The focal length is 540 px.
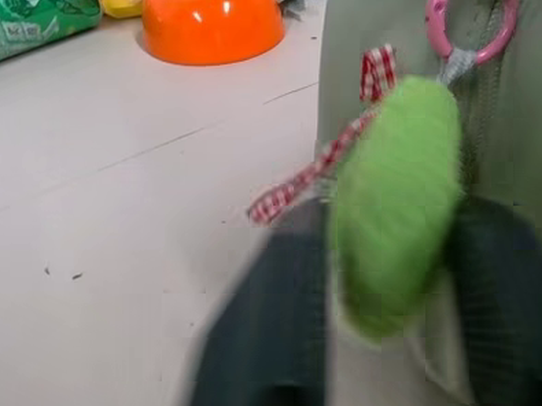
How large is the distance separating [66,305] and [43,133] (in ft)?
0.454

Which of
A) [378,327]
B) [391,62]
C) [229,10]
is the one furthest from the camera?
[229,10]

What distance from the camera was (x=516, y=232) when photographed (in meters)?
0.073

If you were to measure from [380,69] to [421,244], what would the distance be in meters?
0.051

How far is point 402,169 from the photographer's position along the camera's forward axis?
0.271ft

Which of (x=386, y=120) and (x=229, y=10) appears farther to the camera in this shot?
(x=229, y=10)

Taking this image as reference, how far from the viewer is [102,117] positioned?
0.327 meters

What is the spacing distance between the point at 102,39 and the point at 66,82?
0.226 ft

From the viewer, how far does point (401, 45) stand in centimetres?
12.1

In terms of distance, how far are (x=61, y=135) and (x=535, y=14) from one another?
10.71 inches

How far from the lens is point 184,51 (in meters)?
0.372

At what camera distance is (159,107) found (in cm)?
33.2

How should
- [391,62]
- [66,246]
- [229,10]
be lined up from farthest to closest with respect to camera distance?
[229,10], [66,246], [391,62]

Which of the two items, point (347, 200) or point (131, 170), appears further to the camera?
point (131, 170)

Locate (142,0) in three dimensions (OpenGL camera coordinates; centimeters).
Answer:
(-9.6, 15.2, -41.3)

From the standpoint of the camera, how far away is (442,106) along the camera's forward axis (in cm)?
9.2

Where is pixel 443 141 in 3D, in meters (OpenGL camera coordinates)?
(0.029, 0.010, -0.087)

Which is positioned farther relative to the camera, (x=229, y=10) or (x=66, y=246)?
(x=229, y=10)

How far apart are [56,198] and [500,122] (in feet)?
0.719

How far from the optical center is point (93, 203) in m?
0.262

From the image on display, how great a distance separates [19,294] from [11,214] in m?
0.054

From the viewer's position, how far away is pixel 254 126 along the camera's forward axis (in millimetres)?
308

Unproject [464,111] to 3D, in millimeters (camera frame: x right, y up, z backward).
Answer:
(41, 19, -110)
